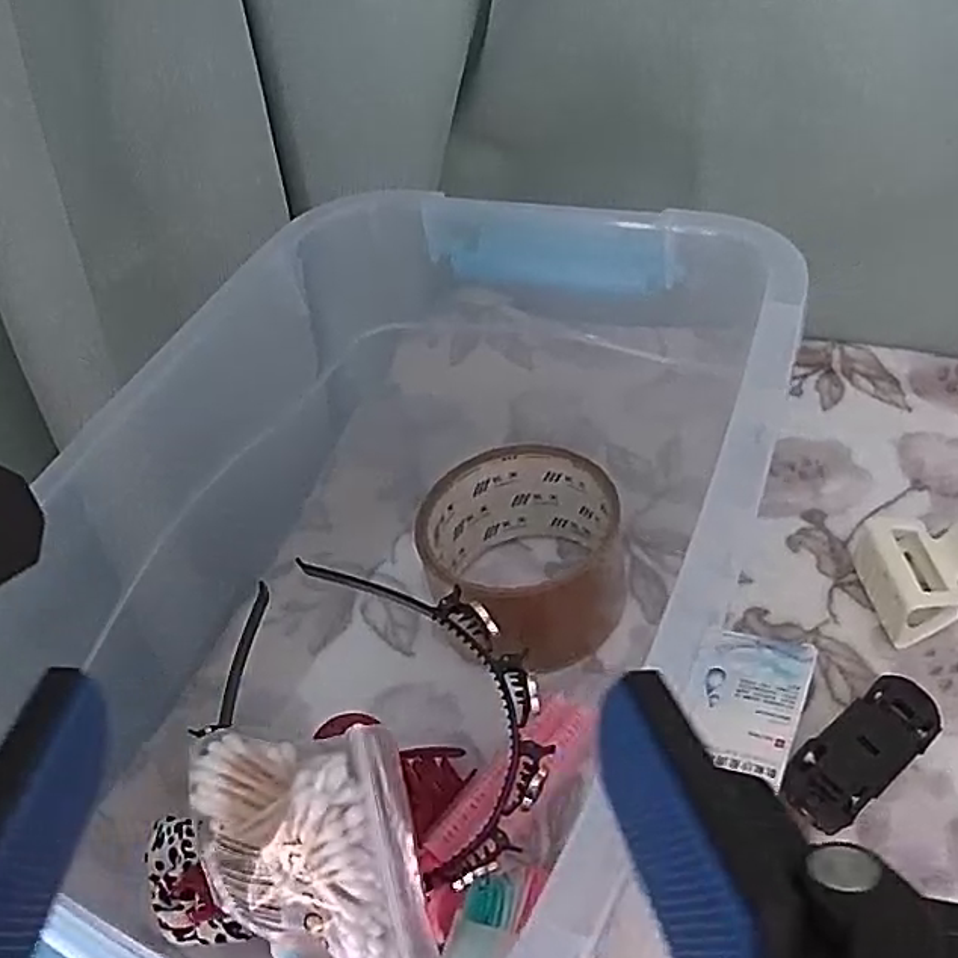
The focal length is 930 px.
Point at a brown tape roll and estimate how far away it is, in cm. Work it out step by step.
Position in the image: (522, 558)
Edges: (455, 467), (616, 624)
Size in the image = √((616 - 455)² + (624 - 467)²) = 225 px
Physical size ≈ 9.7 cm
Distance from the camera = focal length · physical size / size in the image = 930 · 9.7 / 225 = 40.1 cm
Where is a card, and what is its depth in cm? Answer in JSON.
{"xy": [756, 701], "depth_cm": 31.1}
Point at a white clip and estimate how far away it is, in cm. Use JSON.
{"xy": [914, 570], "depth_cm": 34.5}
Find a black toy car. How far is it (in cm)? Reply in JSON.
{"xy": [862, 754], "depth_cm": 28.1}
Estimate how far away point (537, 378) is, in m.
0.395
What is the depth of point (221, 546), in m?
0.368
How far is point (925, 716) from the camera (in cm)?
28.8
